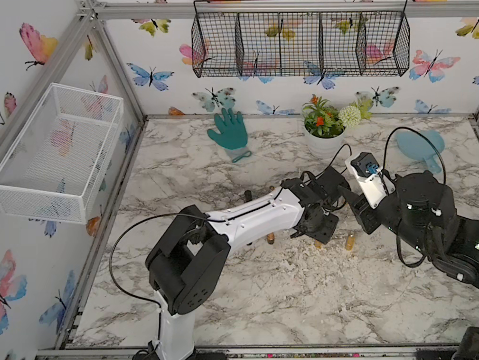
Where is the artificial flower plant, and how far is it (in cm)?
(321, 119), 100.0 cm
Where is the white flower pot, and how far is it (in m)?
(325, 148), 1.074 m
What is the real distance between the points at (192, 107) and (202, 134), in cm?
12.6
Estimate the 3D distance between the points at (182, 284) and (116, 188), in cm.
74.4
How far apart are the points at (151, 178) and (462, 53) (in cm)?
100.4
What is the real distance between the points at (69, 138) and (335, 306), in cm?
79.0
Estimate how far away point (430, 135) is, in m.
1.199
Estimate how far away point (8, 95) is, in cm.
72.8
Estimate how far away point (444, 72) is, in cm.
114.4
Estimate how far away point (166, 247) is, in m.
0.506
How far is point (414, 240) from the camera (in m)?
0.531
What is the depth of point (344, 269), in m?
0.900
